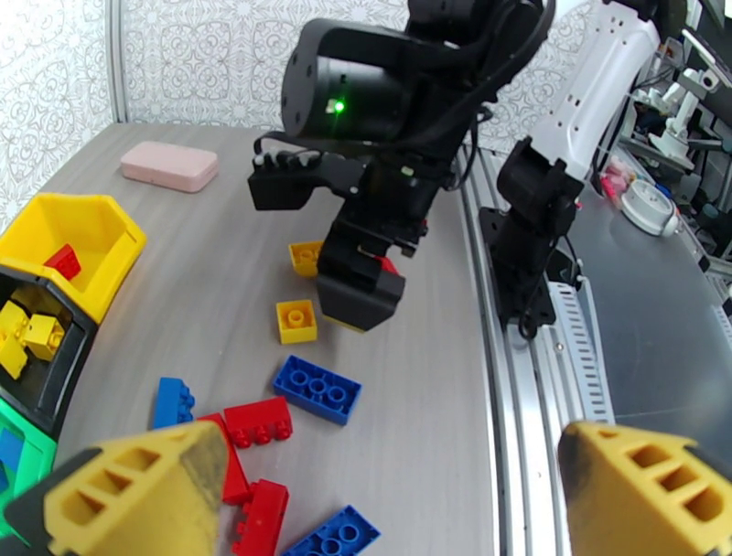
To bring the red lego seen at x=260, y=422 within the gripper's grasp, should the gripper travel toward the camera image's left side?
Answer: yes
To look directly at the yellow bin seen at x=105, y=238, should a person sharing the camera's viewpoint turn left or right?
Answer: left
